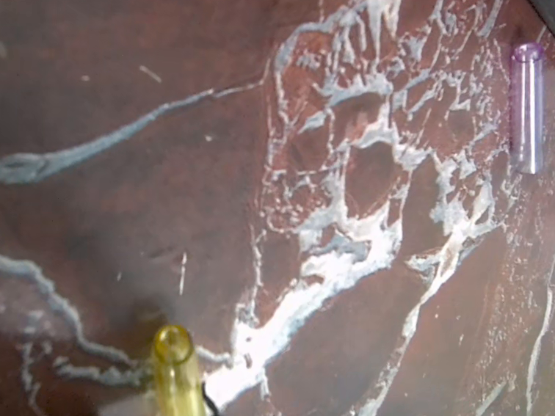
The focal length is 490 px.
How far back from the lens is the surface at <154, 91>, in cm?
8.4
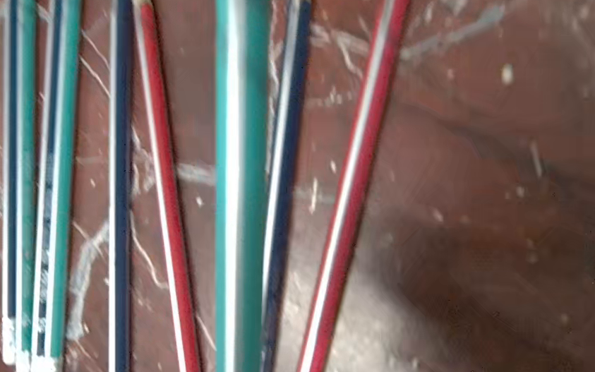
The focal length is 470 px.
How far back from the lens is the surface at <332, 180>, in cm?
14.3
